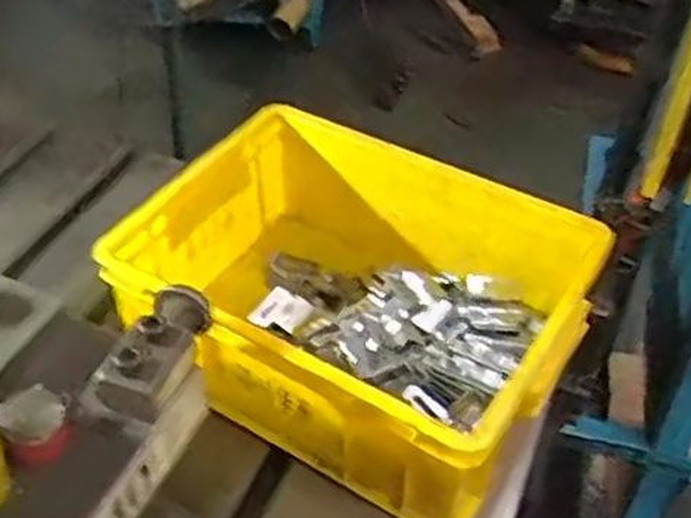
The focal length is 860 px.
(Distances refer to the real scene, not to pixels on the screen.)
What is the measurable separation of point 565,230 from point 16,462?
45.6 cm

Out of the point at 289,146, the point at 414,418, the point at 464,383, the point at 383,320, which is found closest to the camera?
the point at 414,418

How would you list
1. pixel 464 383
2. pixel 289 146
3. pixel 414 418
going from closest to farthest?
pixel 414 418
pixel 464 383
pixel 289 146

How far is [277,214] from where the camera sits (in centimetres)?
90.3

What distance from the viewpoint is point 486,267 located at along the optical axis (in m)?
0.79

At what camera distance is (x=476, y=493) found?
2.151 ft

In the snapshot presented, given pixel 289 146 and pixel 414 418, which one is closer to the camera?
pixel 414 418

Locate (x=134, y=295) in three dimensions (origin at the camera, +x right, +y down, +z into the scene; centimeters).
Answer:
(-16.5, 2.8, 66.5)

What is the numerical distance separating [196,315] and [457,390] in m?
0.20

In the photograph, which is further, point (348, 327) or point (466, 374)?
point (348, 327)

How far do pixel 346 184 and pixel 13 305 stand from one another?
356 millimetres

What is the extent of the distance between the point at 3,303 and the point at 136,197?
1.186ft

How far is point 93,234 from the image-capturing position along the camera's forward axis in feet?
3.05

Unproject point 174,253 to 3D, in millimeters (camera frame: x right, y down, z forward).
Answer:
(-153, -5, 758)

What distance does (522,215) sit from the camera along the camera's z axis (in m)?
0.74

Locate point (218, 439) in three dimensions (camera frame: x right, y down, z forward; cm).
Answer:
(-10.3, 14.6, 69.3)

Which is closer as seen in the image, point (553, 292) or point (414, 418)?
point (414, 418)

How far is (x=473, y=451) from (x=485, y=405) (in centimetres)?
6.7

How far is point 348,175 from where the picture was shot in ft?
2.69

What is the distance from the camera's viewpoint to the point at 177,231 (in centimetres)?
74.7

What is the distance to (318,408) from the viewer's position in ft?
2.07

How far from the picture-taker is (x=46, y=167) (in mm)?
951

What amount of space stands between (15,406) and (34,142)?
21.59 inches
